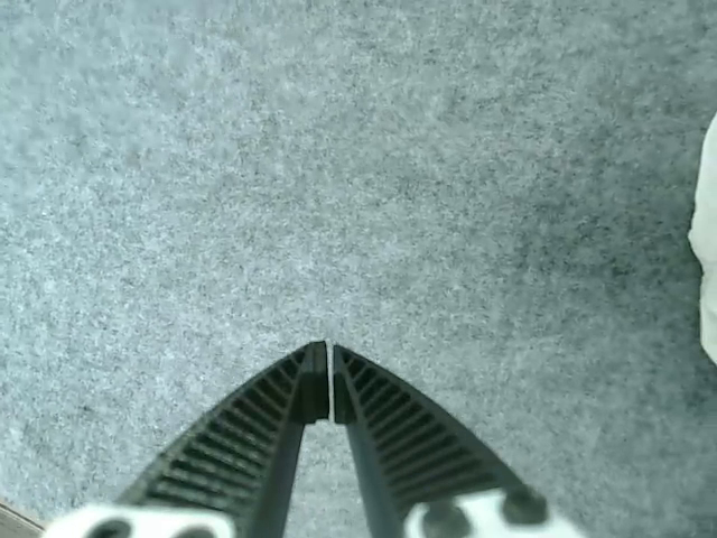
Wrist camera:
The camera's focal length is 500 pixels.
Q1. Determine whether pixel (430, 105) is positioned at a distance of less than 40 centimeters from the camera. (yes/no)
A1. yes

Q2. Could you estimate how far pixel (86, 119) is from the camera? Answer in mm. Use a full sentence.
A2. Pixel (86, 119) appears at a camera distance of 313 millimeters.

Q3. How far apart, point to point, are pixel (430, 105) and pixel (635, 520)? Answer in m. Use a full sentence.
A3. The distance of pixel (430, 105) from pixel (635, 520) is about 0.220 meters.

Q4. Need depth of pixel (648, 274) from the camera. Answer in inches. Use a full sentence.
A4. From the viewpoint of this photo, pixel (648, 274) is 9.2 inches away.

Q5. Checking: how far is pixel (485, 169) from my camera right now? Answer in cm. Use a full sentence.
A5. Measured from the camera, pixel (485, 169) is 25.4 centimeters away.

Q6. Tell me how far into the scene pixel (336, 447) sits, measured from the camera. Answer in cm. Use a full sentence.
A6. Looking through the camera, pixel (336, 447) is about 26.7 centimeters away.

